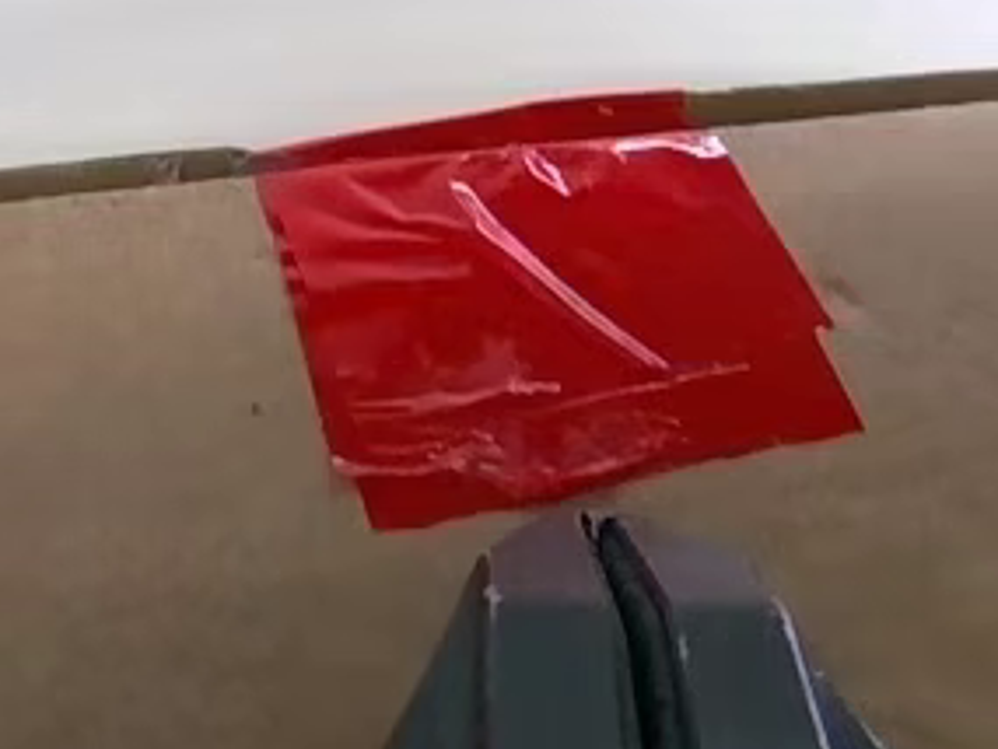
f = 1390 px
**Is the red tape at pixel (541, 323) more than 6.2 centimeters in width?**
no

